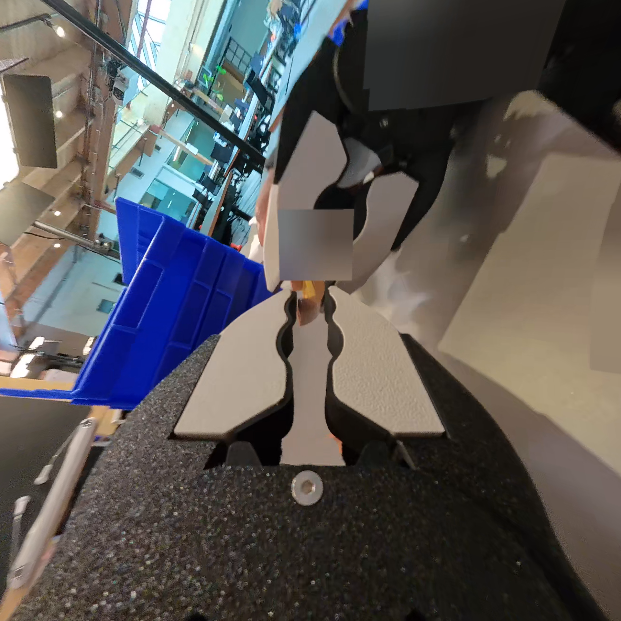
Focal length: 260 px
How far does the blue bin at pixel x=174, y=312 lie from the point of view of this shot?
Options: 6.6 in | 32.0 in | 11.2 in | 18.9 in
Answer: 11.2 in
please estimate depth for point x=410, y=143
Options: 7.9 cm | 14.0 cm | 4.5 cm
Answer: 14.0 cm
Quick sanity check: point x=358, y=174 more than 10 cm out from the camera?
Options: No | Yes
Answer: Yes
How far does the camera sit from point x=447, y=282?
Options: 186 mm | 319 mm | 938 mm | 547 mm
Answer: 186 mm
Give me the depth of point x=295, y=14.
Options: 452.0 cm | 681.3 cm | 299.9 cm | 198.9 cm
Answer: 452.0 cm
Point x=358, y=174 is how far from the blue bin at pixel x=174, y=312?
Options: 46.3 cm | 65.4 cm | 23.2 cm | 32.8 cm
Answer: 23.2 cm
